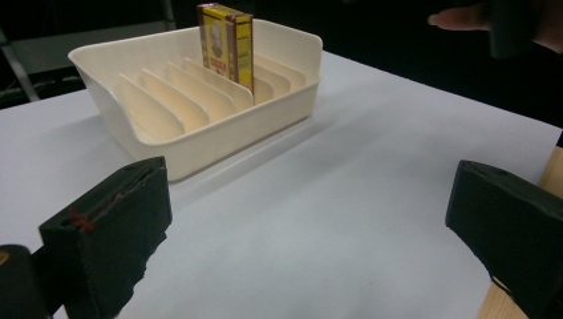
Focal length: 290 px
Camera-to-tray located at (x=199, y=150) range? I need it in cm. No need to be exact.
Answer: Approximately 26cm
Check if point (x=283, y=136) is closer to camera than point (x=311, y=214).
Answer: No
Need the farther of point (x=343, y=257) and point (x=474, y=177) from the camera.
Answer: Point (x=343, y=257)
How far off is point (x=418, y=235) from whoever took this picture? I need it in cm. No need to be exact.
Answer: Approximately 23cm
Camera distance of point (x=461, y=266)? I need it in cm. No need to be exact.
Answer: Approximately 21cm
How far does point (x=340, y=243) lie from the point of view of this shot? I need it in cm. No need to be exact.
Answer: Approximately 22cm
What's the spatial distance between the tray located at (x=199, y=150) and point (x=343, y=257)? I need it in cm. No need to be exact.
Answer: Approximately 15cm
